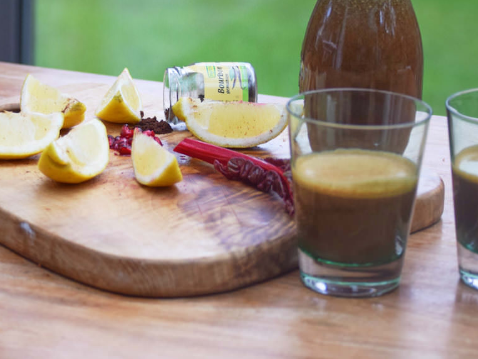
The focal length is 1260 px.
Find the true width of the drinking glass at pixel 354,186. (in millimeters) Best guess: 62 mm.
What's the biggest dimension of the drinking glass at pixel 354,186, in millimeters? I'd say 104 mm.
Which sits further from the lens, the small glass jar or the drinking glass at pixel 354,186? It would be the small glass jar.
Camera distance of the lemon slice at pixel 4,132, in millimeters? About 786 mm from the camera.
